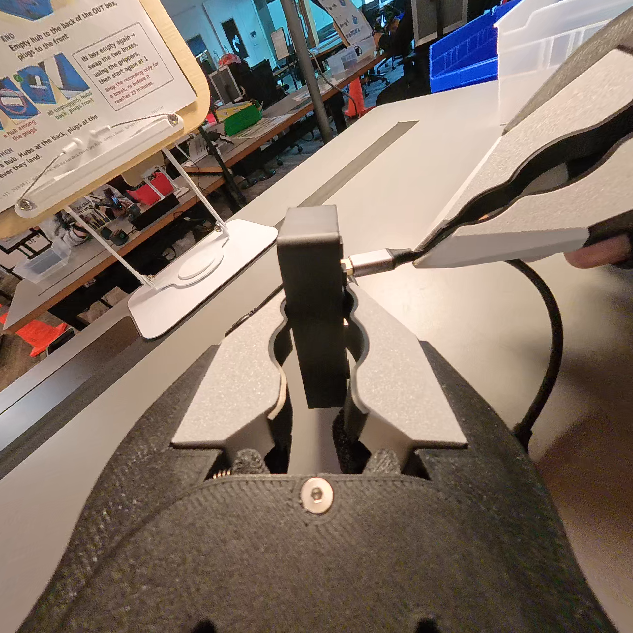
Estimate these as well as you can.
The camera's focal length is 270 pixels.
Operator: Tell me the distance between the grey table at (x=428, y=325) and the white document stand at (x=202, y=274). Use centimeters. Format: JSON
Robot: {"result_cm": 30.7}
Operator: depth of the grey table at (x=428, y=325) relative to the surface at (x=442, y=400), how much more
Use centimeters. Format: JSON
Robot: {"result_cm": 12.3}
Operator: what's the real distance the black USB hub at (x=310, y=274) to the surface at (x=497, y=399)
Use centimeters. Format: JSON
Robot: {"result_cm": 13.1}
